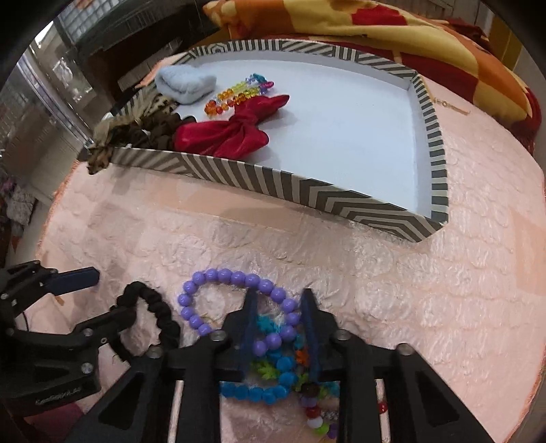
Which of the two, point <357, 71> or the black scrunchie at pixel <155, 309>, is further from the camera?

Point <357, 71>

In this photo, does the striped tray at pixel <307, 190> lie less than 200 mm from the point the shot was taken from? (Y/N)

Y

which one is more distant the red bow at pixel <232, 129> or the light blue scrunchie at pixel <186, 83>

The light blue scrunchie

Find the depth of point <260, 88>. (in mm) Roughly is fine.

Around 182 mm

